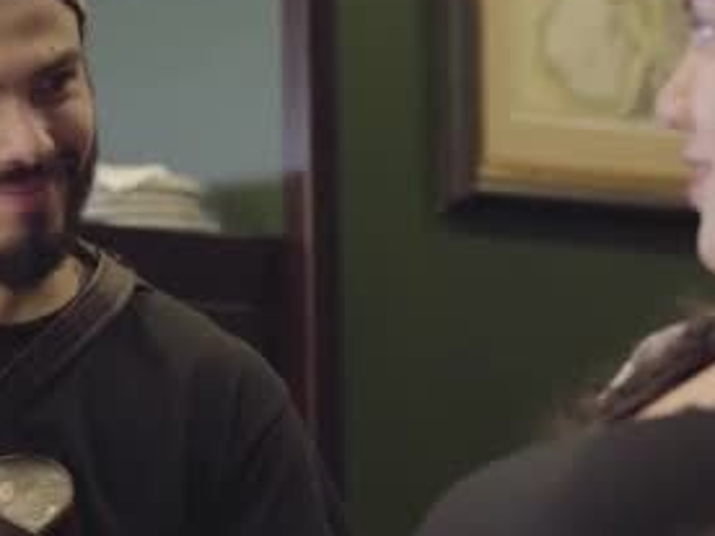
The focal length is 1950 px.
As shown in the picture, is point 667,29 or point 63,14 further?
point 667,29

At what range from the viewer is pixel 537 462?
0.93 meters

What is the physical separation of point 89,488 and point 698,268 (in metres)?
1.03

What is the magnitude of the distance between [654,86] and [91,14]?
0.68 metres

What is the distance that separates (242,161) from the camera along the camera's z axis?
7.17 feet

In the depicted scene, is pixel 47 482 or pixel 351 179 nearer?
pixel 47 482

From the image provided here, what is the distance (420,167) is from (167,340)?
1.95 ft

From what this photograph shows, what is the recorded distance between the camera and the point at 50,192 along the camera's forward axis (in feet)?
5.57

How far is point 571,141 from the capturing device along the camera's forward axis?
2.31m

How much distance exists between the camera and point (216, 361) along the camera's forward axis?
1.71 metres

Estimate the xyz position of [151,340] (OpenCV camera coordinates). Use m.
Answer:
(-0.18, 0.06, 1.70)

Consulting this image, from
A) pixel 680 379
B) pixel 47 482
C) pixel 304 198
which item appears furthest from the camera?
pixel 304 198

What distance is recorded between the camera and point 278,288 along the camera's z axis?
2104 mm

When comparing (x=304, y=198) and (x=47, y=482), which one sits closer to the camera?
(x=47, y=482)

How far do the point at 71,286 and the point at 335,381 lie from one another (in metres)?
0.46

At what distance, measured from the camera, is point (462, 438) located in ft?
7.35

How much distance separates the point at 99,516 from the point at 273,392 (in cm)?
20

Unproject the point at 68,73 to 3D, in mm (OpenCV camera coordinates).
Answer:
(-254, -171, 1713)

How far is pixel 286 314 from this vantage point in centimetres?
211

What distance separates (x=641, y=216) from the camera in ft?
7.77

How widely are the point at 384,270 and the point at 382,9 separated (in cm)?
29

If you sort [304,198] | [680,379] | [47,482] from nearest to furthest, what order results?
[680,379]
[47,482]
[304,198]

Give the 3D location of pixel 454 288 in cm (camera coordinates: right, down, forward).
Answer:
(11, 2, 223)
